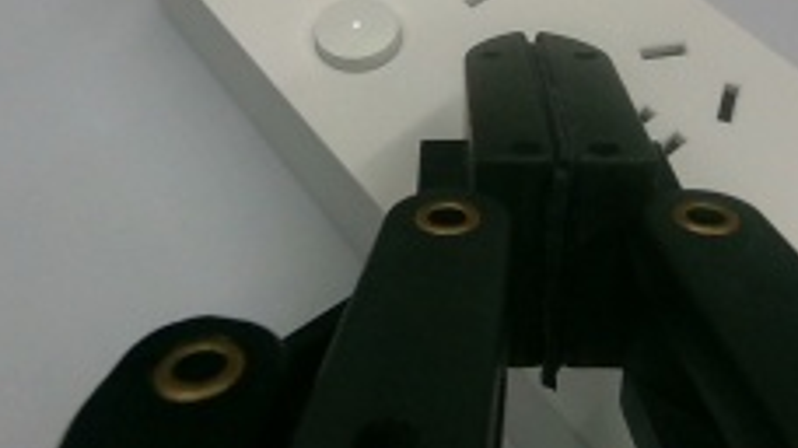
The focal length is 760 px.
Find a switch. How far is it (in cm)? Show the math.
Pixel: (358, 33)
Edges: (313, 35), (400, 35)
Apparent span = 400 - 313 = 87 px
Real span: about 1.4 cm
Depth = focal length * real span / apparent span = 760 * 1.4 / 87 = 12.2 cm
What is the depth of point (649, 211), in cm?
7.8
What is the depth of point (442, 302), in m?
0.07
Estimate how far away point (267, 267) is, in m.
0.14
